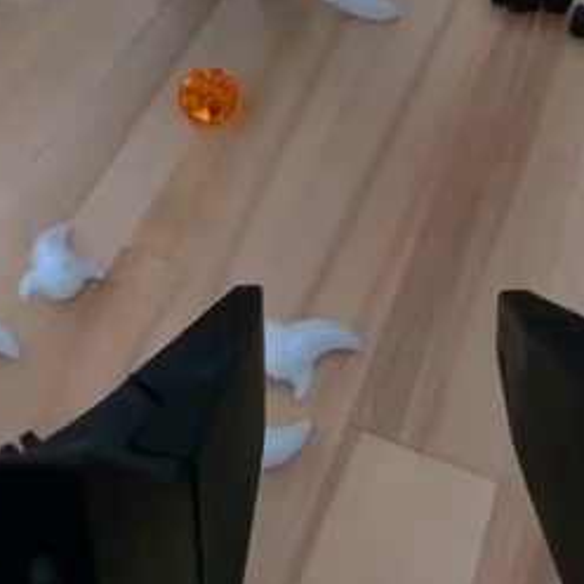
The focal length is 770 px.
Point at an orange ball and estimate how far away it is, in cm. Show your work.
Pixel: (210, 88)
Opposite edges: (180, 97), (239, 97)
Size in the image = 239 - 180 = 59 px
Real size ≈ 2.2 cm
Depth = focal length × real size / size in the image = 770 × 2.2 / 59 = 28.7 cm
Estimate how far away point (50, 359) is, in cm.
23.4
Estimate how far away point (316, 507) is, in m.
0.210
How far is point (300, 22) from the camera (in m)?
0.323
